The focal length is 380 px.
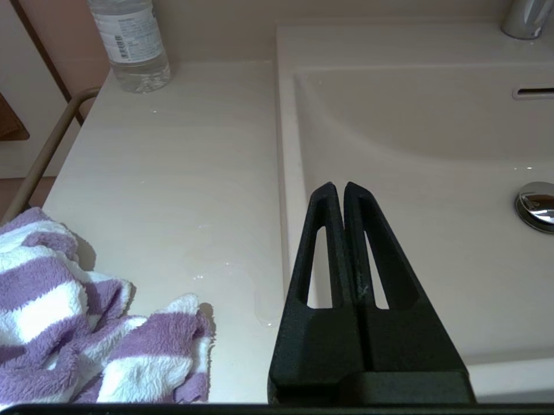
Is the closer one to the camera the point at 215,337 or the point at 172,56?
the point at 215,337

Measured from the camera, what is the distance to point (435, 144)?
1.470 feet

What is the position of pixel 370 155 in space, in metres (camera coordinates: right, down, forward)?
(0.114, -0.063, 0.447)

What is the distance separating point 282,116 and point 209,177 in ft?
0.303

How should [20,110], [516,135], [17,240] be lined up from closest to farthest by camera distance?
[17,240] → [516,135] → [20,110]

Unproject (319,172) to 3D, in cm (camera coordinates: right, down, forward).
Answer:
(4.6, -3.7, 39.4)

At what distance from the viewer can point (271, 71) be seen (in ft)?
1.618

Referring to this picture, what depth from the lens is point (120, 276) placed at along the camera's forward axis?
294 mm

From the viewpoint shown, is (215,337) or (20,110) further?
(20,110)

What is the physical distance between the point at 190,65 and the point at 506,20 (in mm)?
404

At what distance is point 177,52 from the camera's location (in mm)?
501

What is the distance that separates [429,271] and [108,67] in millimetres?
483

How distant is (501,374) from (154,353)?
0.194 metres

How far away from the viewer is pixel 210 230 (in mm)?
323

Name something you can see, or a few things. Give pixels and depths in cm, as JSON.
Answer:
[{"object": "purple-and-white striped towel", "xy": [34, 334], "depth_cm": 22.6}, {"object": "counter", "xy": [180, 173], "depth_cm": 37.1}]

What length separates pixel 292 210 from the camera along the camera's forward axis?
26.2 cm

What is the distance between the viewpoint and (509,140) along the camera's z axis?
0.441 m

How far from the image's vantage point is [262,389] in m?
0.234
